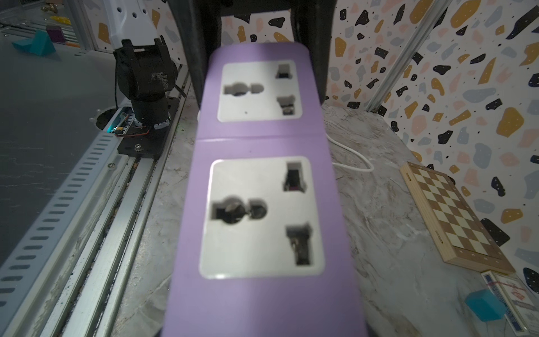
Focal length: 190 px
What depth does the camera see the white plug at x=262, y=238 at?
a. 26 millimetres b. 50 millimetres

b

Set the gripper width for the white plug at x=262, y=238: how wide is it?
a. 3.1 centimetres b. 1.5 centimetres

a

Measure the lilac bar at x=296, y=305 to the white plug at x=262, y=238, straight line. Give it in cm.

1.6 centimetres

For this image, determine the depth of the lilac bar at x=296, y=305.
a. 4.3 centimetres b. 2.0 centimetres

a

